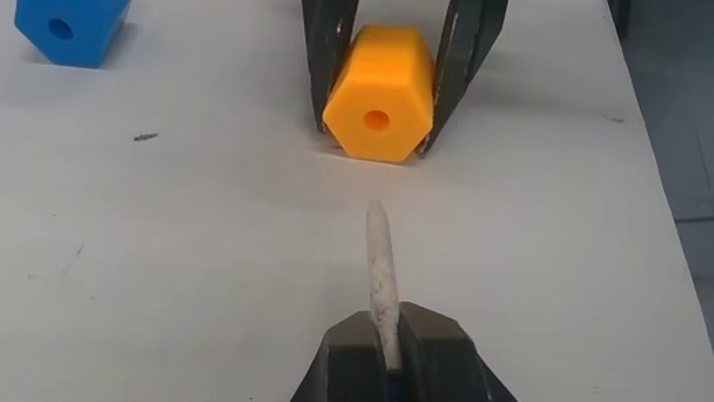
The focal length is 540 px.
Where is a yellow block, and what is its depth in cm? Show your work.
Pixel: (381, 108)
Edge pixels: (378, 25), (378, 160)
Apparent span = 160 - 25 = 135 px
True span ≈ 4.1 cm
Depth = focal length · true span / apparent span = 540 · 4.1 / 135 = 16.4 cm
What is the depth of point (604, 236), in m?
0.156
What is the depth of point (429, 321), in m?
0.086
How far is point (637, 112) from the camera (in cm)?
18.8
